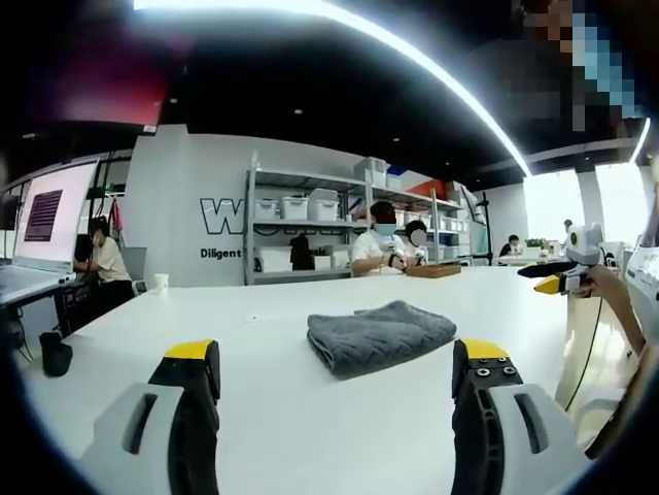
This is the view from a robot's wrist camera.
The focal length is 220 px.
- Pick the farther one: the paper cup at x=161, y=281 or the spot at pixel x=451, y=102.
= spot at pixel x=451, y=102
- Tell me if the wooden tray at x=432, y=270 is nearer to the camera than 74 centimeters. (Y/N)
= N
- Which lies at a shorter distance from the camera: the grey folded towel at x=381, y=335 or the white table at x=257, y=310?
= grey folded towel
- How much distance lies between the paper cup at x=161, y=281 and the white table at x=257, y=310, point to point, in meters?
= 0.503
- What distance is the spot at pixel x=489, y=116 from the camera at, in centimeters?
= 186.8
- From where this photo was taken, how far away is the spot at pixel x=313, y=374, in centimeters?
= 26.8
